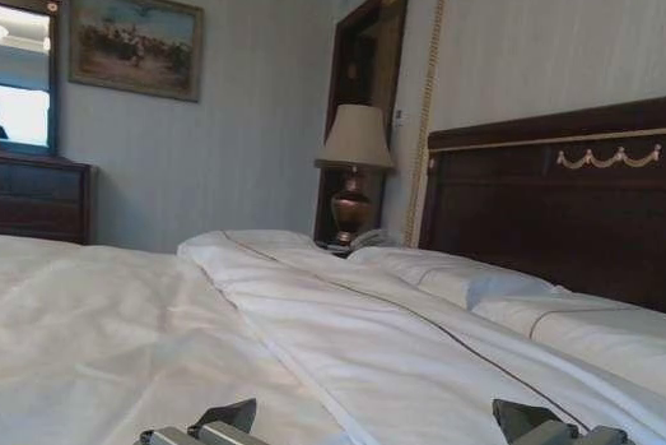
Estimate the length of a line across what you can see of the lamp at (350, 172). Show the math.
True span ≈ 58.0 cm
Endpoints: (333, 213), (377, 109)
Span in pixels = √((377 - 333)² + (213 - 109)²) = 113 px
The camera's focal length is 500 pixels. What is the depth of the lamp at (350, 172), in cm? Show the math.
Depth = focal length × true span / span in pixels = 500 × 58.0 / 113 = 256.6 cm
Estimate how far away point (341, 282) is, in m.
0.970
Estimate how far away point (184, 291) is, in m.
1.071
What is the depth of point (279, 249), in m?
1.385
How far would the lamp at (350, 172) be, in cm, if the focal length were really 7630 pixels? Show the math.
Depth = focal length × true span / span in pixels = 7630 × 58.0 / 113 = 3916.3 cm
